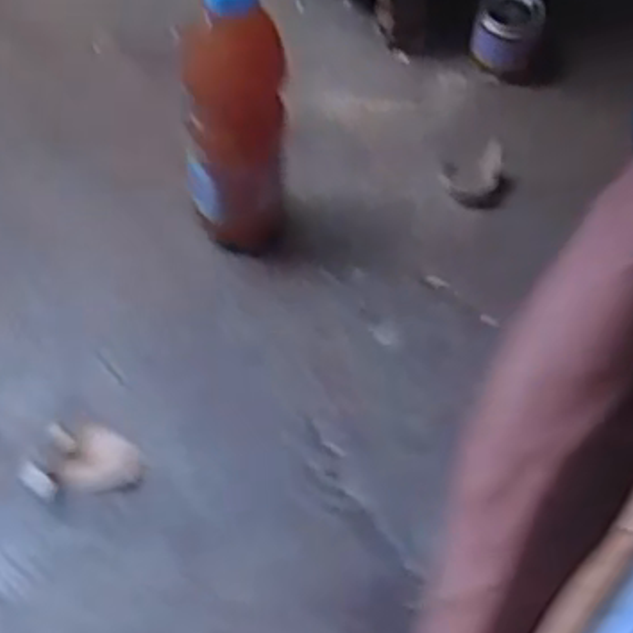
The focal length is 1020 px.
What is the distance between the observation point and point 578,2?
898 mm

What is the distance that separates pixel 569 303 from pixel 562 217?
38.0cm

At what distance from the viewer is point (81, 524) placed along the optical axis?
0.65 meters

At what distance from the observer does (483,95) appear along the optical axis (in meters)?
0.86

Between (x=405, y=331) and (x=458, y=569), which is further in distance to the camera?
(x=405, y=331)

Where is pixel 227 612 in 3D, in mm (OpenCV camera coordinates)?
(-54, 179, 634)

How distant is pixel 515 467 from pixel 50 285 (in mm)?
427

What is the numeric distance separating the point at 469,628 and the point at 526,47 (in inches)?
21.50

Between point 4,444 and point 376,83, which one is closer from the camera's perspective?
point 4,444

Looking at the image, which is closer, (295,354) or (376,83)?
(295,354)

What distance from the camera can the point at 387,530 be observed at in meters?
0.66

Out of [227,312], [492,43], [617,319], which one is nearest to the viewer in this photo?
[617,319]

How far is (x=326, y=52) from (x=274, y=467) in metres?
0.38

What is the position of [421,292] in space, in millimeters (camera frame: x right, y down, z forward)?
(77, -18, 754)

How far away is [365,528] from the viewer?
0.66 m

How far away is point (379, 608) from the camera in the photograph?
25.15 inches

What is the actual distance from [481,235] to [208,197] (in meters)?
0.22

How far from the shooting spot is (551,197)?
2.594 ft

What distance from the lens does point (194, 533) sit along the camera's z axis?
657mm

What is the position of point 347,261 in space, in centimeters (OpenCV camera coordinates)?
(2.3, -4.1, 76.2)

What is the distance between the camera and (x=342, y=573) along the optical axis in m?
0.65

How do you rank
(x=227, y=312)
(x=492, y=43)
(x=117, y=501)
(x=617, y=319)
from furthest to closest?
(x=492, y=43) → (x=227, y=312) → (x=117, y=501) → (x=617, y=319)

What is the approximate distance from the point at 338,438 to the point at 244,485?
0.07 metres
